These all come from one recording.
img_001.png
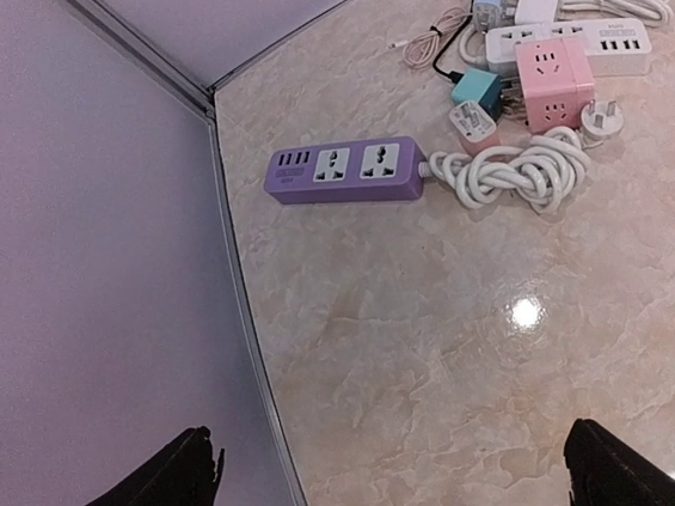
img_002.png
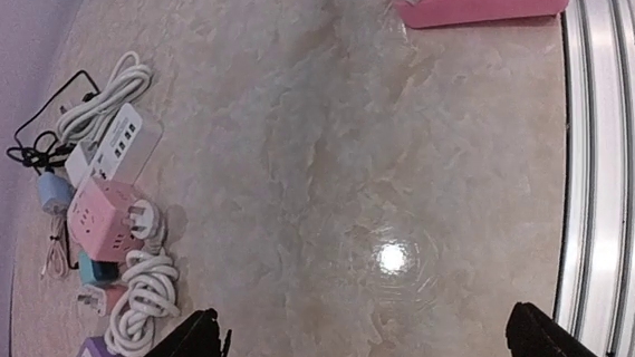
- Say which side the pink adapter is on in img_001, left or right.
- right
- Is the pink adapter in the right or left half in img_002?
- left
